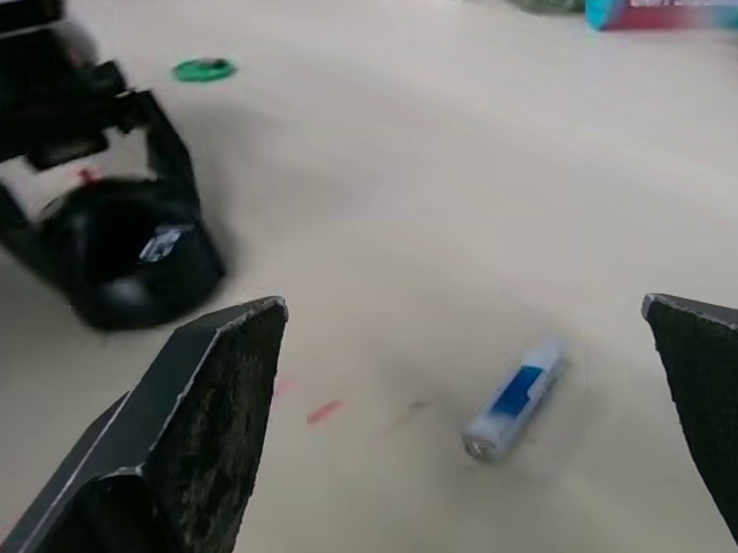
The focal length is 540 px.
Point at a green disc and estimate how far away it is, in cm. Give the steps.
Location: (197, 70)
Endpoints: (173, 70), (235, 70)
Span in pixels = 235 - 173 = 62 px
True span: about 5.0 cm
Depth = focal length * true span / span in pixels = 540 * 5.0 / 62 = 43.5 cm
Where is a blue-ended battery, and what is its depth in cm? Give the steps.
Location: (501, 421)
Endpoints: (501, 386), (534, 413)
Span in pixels = sqrt((534 - 501)^2 + (413 - 386)^2) = 43 px
True span: about 1.4 cm
Depth = focal length * true span / span in pixels = 540 * 1.4 / 43 = 17.6 cm
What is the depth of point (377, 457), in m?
0.165
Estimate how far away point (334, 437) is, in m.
0.170
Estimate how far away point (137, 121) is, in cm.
25.6
